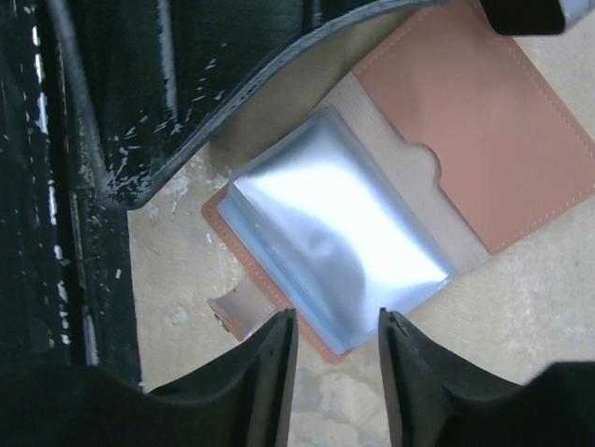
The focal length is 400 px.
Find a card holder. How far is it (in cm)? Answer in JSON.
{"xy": [485, 154], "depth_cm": 19.2}
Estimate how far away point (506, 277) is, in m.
0.199
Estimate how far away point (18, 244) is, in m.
0.207
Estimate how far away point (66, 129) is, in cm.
20.4
